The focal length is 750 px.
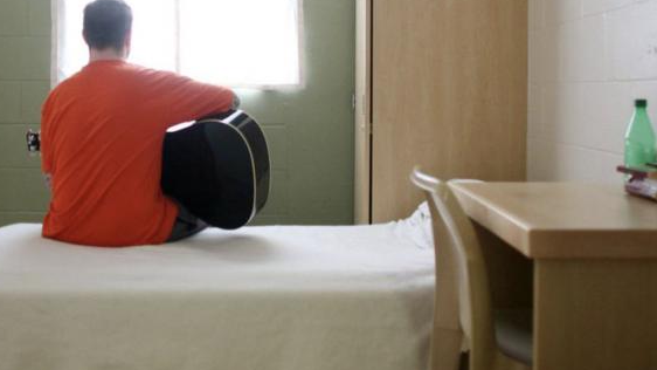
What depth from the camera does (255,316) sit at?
6.85ft

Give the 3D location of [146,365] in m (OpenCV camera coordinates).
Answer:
(-0.51, 0.50, 2.08)

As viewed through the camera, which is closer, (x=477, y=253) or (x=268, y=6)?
(x=477, y=253)

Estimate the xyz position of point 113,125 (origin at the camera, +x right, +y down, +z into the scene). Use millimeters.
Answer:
(-695, -191, 2386)

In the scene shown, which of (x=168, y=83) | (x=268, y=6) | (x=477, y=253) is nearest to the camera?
(x=477, y=253)

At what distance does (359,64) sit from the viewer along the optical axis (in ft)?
11.9

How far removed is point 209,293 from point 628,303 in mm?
1103

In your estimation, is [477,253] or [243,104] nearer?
[477,253]

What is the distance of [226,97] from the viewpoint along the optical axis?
2.58m

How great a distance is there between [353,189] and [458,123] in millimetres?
943

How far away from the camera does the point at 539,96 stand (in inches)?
123

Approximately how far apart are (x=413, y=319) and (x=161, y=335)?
0.70 m

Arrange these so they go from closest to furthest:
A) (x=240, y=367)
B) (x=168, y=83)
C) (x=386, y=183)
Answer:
(x=240, y=367) < (x=168, y=83) < (x=386, y=183)

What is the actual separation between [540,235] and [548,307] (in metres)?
0.13

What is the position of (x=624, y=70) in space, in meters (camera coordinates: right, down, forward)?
(0.91, -0.35, 2.39)

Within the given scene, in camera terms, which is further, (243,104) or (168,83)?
(243,104)

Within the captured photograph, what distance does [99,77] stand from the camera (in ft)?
8.03

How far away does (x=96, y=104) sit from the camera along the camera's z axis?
2.40 m

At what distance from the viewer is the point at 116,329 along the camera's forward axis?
2070 millimetres

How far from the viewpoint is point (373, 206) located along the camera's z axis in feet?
10.8

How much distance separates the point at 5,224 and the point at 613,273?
3359 millimetres

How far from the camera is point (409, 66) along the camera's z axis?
3.21m

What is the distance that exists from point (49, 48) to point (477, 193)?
2.83 meters
